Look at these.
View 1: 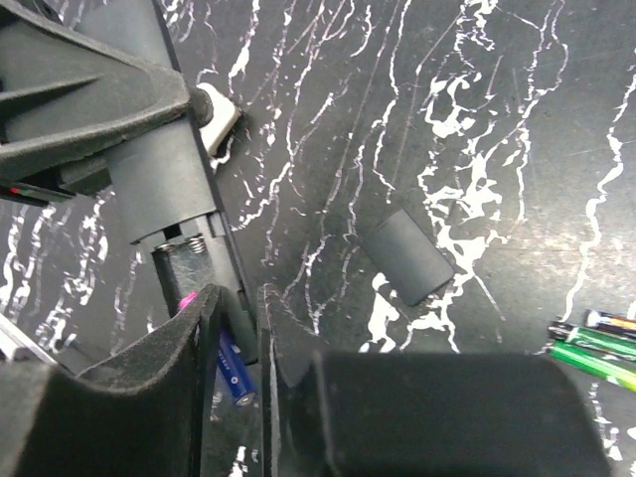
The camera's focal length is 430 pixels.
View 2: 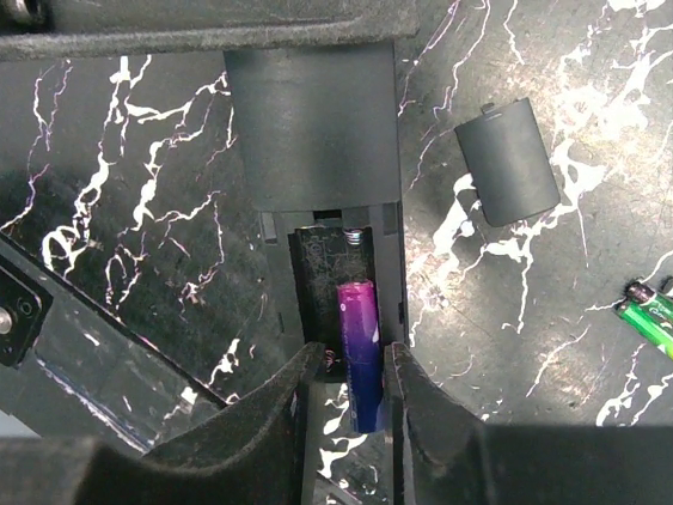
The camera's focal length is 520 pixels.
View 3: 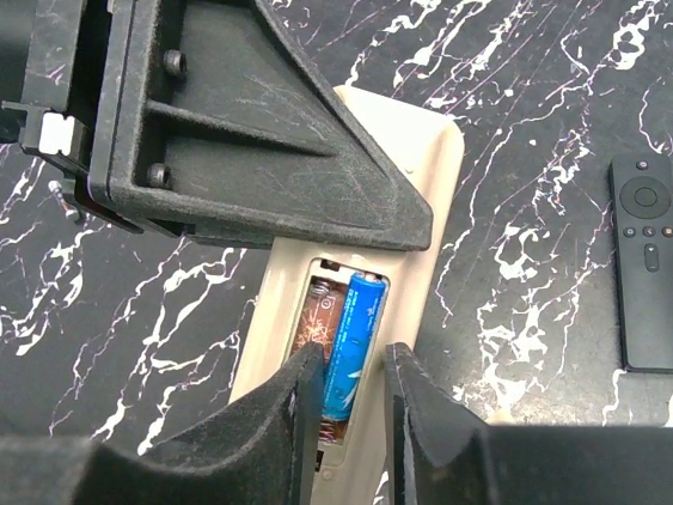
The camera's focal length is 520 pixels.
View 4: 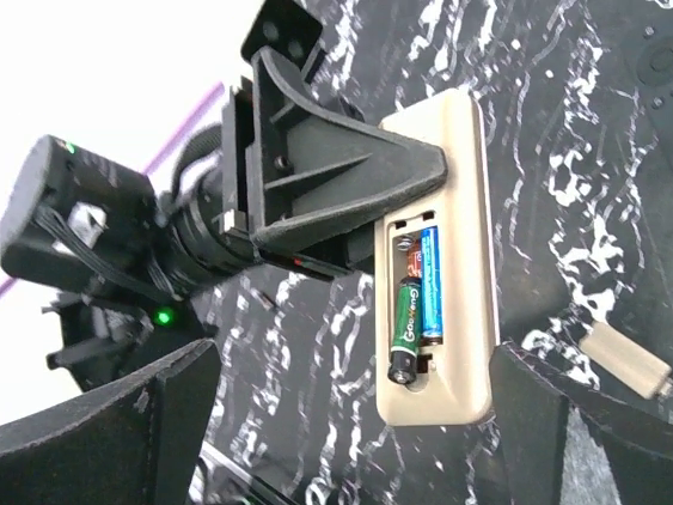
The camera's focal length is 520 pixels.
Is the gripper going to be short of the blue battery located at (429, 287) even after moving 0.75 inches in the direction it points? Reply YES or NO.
YES

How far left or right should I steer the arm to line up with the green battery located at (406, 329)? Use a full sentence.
The left/right displacement of the green battery located at (406, 329) relative to the tool tip is 0.7 inches to the right.

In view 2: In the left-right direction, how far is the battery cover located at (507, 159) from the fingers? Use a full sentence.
The lateral offset of the battery cover located at (507, 159) from the gripper fingertips is 2.9 inches to the right.

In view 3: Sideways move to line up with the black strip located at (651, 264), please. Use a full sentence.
The left-right offset of the black strip located at (651, 264) with respect to the end effector is 7.3 inches to the right.

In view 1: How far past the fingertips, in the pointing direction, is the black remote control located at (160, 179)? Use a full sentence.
Ignoring sideways offset, the black remote control located at (160, 179) is ahead of the fingertips along the gripper's pointing direction by 1.4 inches.

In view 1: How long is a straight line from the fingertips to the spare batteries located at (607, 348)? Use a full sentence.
Distance from the claw tips to the spare batteries located at (607, 348) is estimated at 8.0 inches.

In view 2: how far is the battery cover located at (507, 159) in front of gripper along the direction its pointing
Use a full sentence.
The battery cover located at (507, 159) lies ahead of the gripper tips, along the gripper axis, by 5.3 inches.

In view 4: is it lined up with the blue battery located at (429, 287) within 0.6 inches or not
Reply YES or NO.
NO

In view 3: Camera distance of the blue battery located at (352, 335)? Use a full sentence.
The estimated depth of the blue battery located at (352, 335) from the camera is 5.7 inches.

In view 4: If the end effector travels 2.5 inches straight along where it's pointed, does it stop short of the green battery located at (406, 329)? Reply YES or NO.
NO

